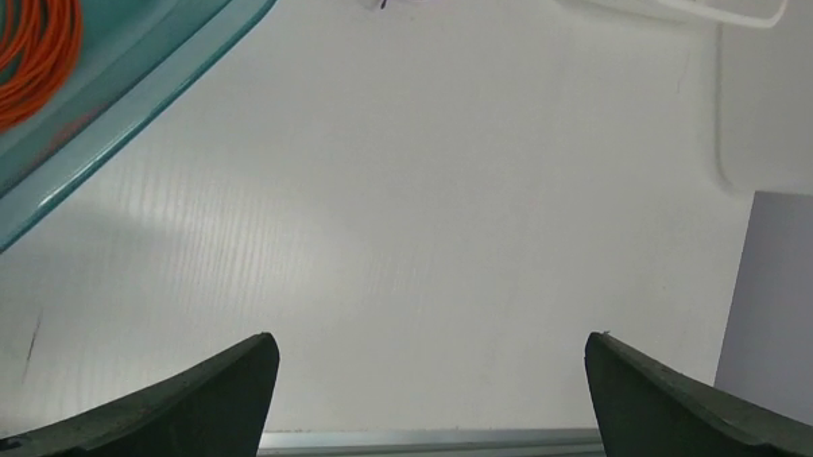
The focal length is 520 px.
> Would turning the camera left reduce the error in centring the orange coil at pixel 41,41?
yes
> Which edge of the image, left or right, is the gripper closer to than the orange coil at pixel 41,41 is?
right
